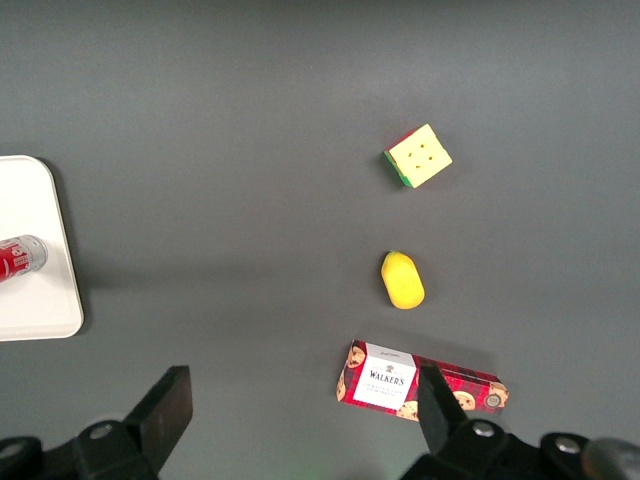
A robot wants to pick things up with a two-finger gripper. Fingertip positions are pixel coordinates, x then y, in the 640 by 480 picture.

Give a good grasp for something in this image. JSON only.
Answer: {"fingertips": [[389, 174], [440, 138]]}

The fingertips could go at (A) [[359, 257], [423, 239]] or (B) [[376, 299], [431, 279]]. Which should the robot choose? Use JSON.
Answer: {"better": "B", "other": "slips"}

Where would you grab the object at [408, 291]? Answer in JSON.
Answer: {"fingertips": [[377, 285], [422, 269]]}

